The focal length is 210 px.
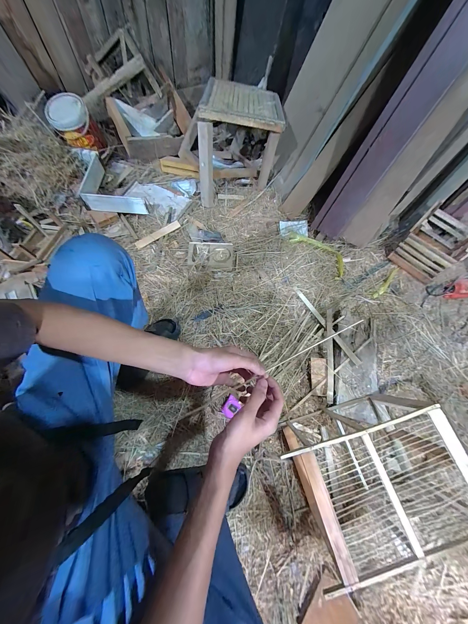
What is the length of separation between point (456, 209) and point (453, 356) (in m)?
0.583

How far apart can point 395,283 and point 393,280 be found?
0.053 ft

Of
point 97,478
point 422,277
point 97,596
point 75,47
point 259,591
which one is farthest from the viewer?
point 75,47

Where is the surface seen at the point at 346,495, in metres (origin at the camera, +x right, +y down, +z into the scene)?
(0.316, 0.516, 0.589)

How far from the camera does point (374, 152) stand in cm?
73.8

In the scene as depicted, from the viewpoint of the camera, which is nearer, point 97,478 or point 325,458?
point 97,478

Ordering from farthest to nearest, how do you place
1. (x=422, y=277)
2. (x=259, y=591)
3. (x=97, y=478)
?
(x=422, y=277) > (x=259, y=591) > (x=97, y=478)

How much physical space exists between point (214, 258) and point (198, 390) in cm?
52.3

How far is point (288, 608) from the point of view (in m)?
0.478

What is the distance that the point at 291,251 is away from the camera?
0.949 m

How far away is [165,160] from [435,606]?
1885mm

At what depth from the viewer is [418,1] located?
59.7cm

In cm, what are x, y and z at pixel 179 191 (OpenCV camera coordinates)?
(-27.6, -61.0, 105.5)

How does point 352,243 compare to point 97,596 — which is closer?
point 97,596

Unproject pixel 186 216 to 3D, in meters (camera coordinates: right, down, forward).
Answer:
(-0.229, -0.456, 1.000)

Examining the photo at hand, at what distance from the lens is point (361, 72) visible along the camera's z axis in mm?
719

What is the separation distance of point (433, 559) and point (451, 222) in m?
1.096

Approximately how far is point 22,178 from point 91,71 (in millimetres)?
659

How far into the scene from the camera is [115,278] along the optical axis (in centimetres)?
36.6

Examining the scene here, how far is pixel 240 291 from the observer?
2.779ft

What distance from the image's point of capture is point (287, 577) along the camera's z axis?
0.503 metres

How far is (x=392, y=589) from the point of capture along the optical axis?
510mm
